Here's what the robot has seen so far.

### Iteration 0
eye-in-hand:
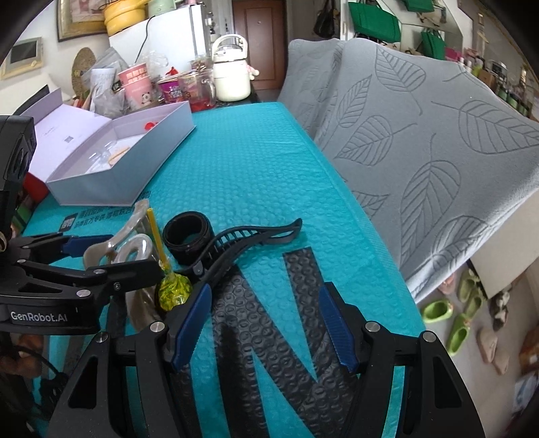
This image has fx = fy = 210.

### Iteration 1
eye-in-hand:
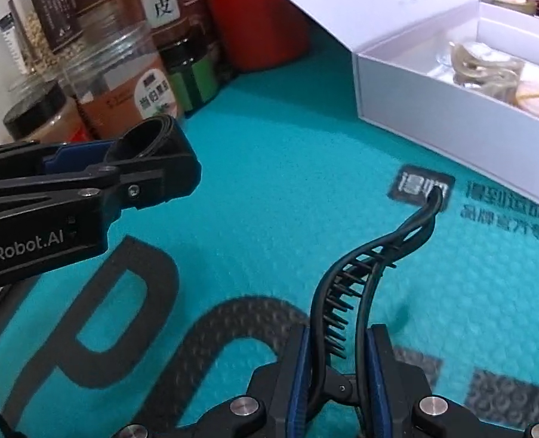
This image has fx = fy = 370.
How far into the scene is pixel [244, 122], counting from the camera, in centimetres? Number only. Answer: 32.1
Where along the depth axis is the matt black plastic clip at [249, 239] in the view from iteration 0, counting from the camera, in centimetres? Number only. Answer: 15.8
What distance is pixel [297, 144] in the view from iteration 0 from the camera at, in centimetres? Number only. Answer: 26.7
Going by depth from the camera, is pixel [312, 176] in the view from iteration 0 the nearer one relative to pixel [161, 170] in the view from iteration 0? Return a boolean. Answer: True
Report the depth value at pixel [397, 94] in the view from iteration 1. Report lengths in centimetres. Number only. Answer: 23.9
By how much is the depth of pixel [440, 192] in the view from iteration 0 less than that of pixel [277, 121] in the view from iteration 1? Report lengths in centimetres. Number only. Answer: 11.0
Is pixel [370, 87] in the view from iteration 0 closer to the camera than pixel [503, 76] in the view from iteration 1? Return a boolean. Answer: False
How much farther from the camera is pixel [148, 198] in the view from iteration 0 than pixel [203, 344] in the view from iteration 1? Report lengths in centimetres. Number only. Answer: 4.2
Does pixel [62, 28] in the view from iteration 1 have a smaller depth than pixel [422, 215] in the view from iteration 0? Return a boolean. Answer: False
